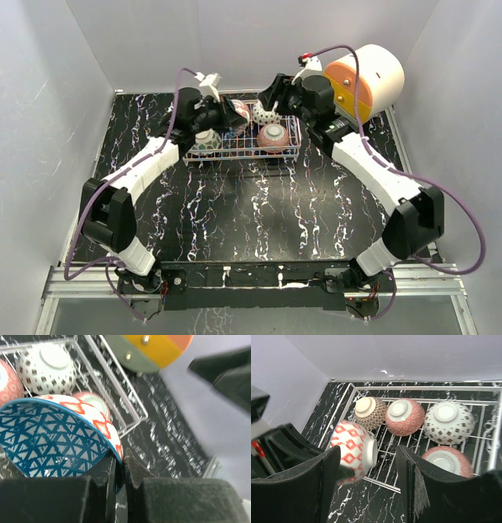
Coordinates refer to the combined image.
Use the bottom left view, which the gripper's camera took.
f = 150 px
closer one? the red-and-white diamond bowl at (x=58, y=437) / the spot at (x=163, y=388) the red-and-white diamond bowl at (x=58, y=437)
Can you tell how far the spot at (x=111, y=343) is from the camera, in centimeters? The depth is 45.5 cm.
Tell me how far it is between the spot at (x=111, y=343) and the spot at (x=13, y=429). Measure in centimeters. Close to 40.9 cm.
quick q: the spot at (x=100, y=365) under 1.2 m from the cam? Yes
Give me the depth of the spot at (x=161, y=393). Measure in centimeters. Close to 63.3 cm.
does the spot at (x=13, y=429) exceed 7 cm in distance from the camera Yes
